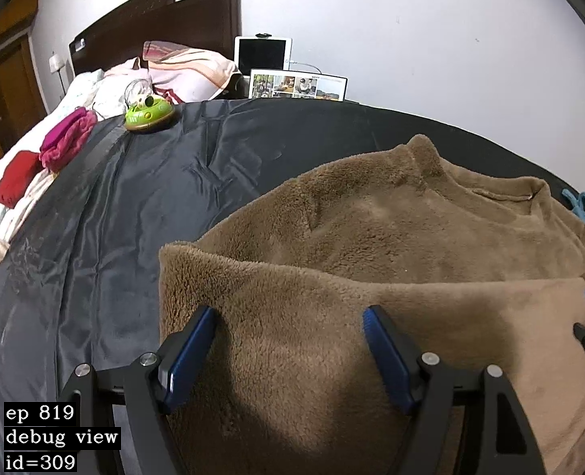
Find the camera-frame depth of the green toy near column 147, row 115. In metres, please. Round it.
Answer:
approx. 0.25 meters
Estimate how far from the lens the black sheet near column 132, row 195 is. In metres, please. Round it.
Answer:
approx. 0.19 meters
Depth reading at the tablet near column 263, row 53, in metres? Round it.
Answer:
approx. 0.65 meters
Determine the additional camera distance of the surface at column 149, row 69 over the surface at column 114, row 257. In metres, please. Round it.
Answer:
approx. 0.69 meters
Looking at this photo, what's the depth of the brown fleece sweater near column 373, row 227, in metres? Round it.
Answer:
approx. 0.15 meters
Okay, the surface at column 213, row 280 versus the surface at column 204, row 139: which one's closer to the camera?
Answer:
the surface at column 213, row 280
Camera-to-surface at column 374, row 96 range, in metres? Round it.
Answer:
approx. 0.78 meters
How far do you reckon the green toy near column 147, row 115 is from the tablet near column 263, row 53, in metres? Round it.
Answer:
approx. 0.61 meters
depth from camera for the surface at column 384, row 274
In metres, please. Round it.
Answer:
approx. 0.13 meters
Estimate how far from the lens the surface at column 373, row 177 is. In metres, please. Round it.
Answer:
approx. 0.17 meters
